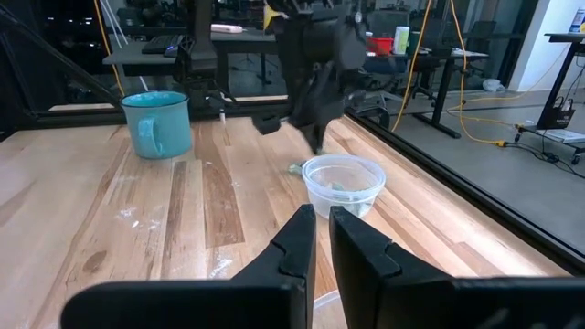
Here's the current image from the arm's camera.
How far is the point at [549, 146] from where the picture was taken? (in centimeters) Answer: 277.8
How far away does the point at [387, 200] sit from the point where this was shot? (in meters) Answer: 0.421
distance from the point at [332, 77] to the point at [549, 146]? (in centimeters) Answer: 334.5
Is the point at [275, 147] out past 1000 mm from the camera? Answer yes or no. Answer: No.
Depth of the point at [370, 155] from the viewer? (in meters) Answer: 0.554
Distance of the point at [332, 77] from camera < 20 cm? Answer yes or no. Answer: No.
